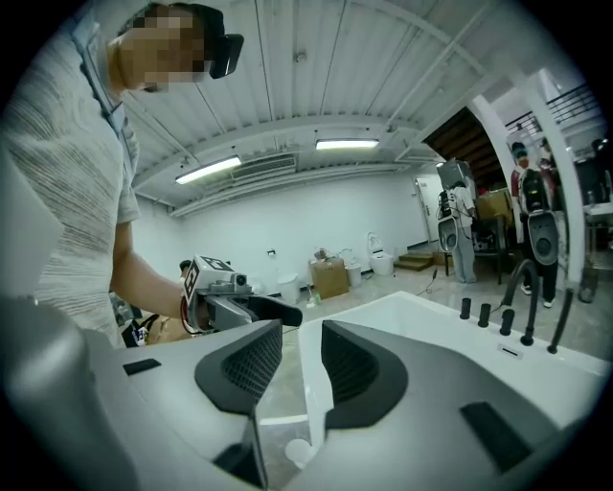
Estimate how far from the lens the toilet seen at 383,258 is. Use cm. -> Roughly 297.1 cm.
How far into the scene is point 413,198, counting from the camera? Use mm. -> Roughly 3483 mm.
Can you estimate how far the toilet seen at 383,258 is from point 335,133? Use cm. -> Roughly 272.8 cm.
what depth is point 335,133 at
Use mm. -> Roughly 2206 mm.
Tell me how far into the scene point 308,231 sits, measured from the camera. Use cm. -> Roughly 329.9 cm.
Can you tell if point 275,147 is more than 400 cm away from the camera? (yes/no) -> No.
